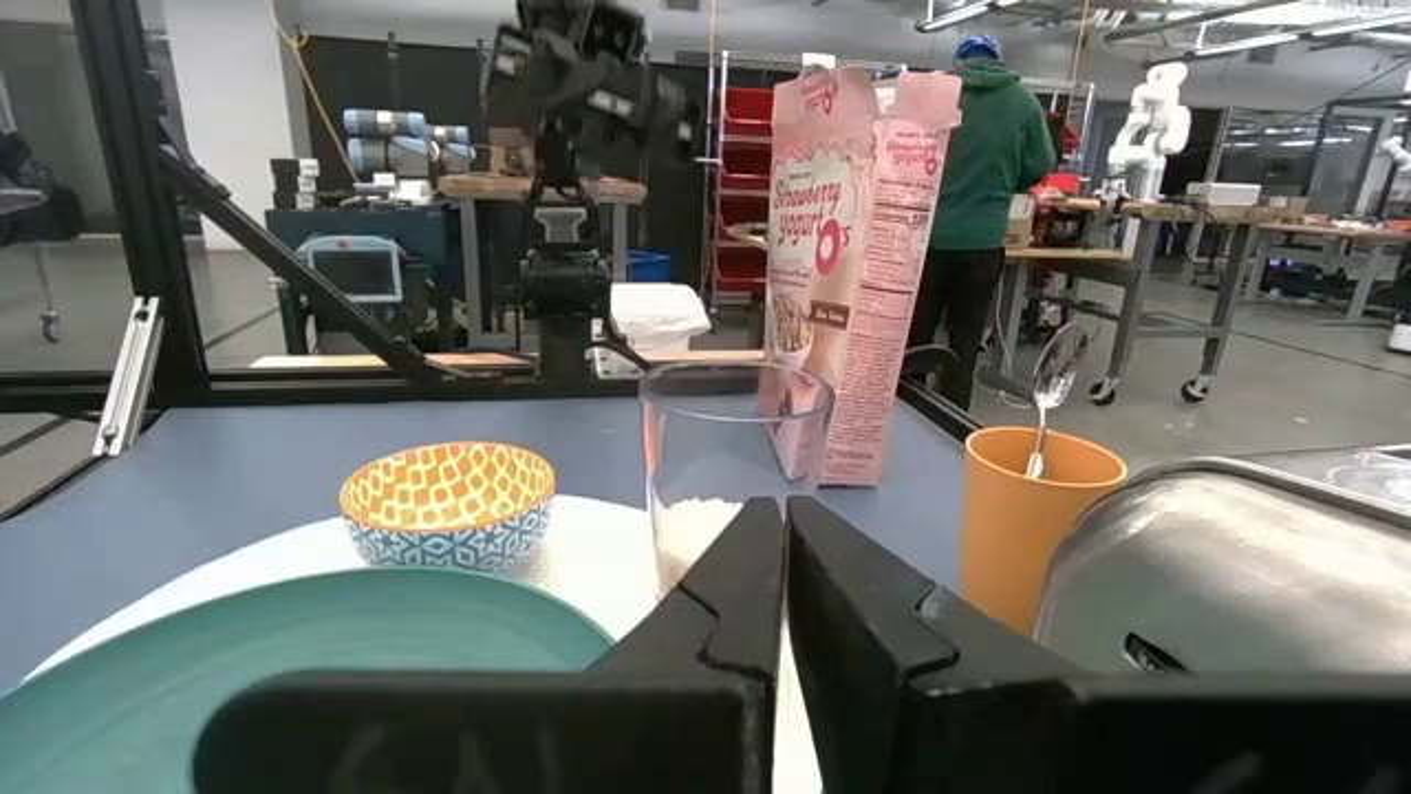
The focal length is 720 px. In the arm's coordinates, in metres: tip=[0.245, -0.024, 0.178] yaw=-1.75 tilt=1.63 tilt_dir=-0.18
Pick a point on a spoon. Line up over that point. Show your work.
Spoon: pixel (1057, 373)
Going straight down, the gripper lands: below the image
Error right in the image ≈ 0.183 m
Error up in the image ≈ 0.284 m
Image right, in the arm's axes = (cos(yaw), sin(yaw)) = (cos(-1.75), sin(-1.75)) = (-0.178, -0.984)
Image up, in the arm's axes = (-sin(yaw), cos(yaw)) = (0.984, -0.178)
Move = error right · image right + error up · image up = 0.183 · (-0.178, -0.984) + 0.284 · (0.984, -0.178) = (0.247, -0.231) m
Goal = tip + move = (0.245, -0.024) + (0.247, -0.231) = (0.492, -0.255) m
Length of the move = √(0.247² + (-0.231)²) = 0.338 m
Lined up before moving (within 0.02 m)? 0.338 ≥ 0.02, so no
